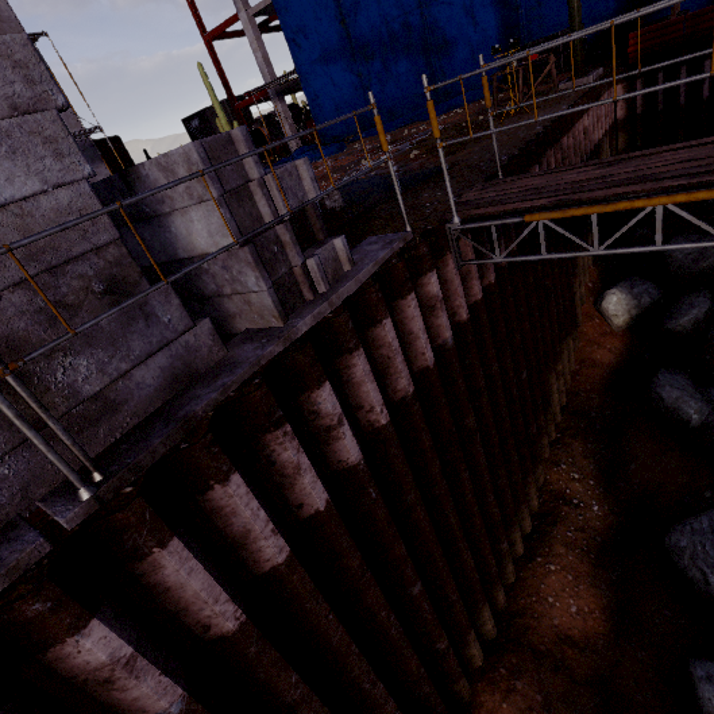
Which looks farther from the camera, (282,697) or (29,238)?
(282,697)

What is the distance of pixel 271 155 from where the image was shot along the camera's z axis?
25.9m

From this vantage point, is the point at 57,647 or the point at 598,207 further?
the point at 598,207

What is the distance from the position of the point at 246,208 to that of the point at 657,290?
10.0 meters

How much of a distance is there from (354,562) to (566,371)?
7585 mm

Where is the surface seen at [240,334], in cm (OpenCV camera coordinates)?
(-101, -20, 388)

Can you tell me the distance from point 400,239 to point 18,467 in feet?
12.2

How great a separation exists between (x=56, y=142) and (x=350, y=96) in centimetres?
2374

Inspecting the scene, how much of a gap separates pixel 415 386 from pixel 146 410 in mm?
2708

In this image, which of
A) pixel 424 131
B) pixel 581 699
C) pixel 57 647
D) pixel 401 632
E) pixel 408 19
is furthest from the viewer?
pixel 408 19

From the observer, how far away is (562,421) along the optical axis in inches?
365

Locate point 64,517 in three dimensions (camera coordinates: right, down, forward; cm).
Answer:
(-157, 87, 243)

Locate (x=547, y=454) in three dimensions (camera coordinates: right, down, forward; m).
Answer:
(3.94, 2.00, 8.67)

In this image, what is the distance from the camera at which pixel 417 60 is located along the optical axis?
65.2ft

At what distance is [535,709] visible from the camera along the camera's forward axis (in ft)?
19.7

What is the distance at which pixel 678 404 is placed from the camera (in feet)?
25.6

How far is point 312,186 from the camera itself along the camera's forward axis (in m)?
4.02

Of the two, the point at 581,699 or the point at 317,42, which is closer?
the point at 581,699

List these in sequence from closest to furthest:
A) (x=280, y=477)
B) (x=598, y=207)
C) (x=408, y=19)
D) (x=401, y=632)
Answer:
(x=280, y=477) < (x=598, y=207) < (x=401, y=632) < (x=408, y=19)

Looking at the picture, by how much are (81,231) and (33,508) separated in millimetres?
1678

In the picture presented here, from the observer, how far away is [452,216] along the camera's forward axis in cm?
469

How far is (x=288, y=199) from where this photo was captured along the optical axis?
3.84 m

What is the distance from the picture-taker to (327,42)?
21.8m
